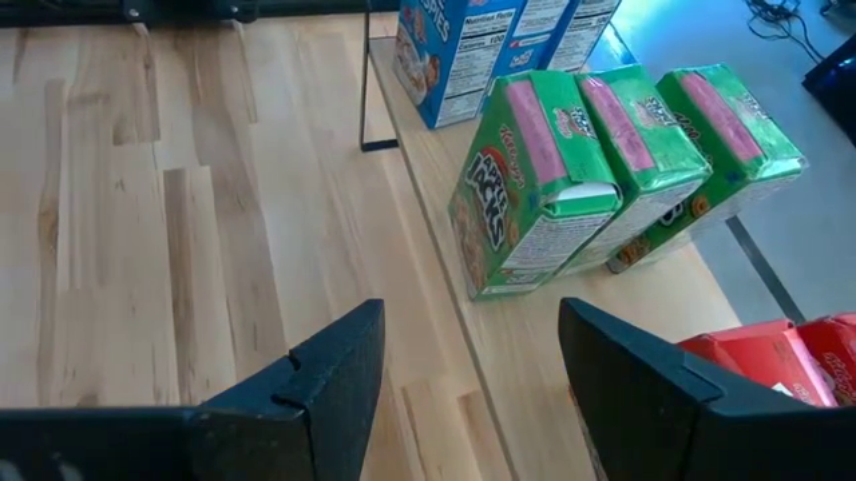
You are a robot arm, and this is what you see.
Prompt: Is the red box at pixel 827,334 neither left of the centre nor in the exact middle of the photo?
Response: yes

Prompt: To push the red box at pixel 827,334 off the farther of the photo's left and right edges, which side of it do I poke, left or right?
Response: right

